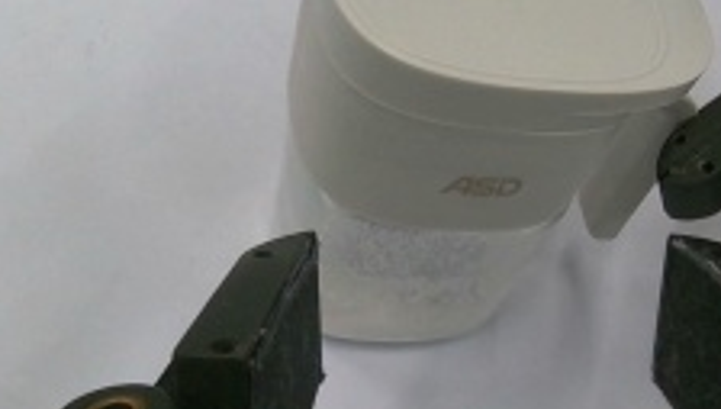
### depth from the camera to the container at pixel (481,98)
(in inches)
5.5

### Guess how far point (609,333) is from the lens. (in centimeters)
23.8

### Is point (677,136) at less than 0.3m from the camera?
Yes

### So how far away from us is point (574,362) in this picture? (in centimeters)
22.8

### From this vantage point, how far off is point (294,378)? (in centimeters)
9.0

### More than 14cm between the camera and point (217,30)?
Yes

